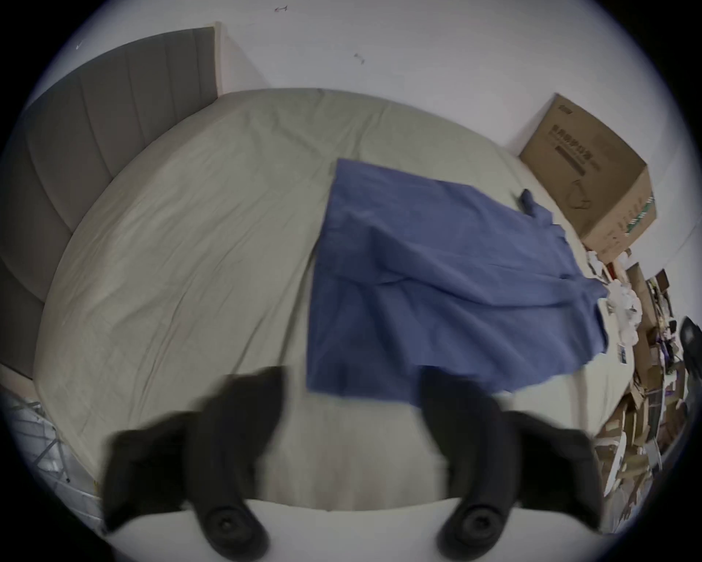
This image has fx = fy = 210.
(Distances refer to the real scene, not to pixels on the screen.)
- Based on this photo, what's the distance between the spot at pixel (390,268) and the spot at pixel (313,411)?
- 5.4 inches.
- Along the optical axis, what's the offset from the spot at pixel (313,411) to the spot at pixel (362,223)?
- 3.6 inches.
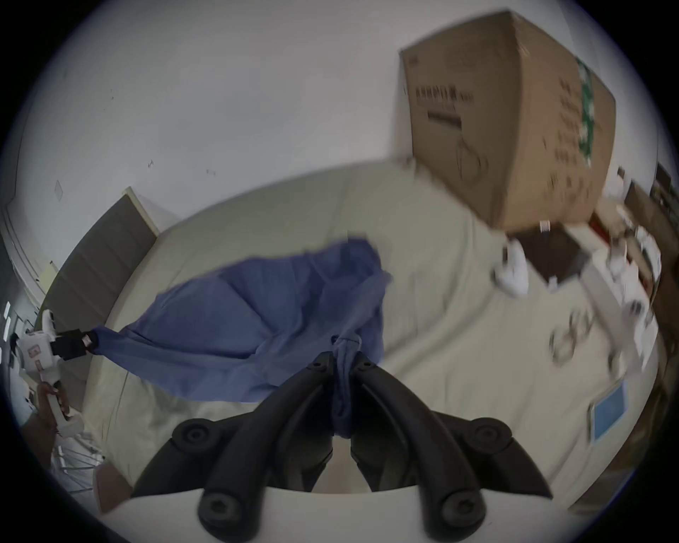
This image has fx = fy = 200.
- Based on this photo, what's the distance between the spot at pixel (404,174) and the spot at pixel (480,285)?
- 18.8 inches.
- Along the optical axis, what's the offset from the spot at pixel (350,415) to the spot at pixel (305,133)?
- 23.9 inches.
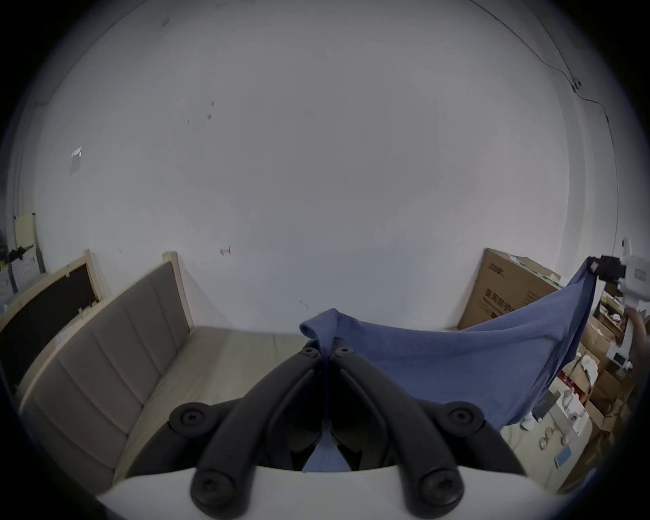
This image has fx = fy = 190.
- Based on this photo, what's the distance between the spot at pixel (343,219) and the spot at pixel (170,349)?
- 35.5 inches.
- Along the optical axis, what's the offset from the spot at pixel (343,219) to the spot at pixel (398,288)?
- 4.8 inches.
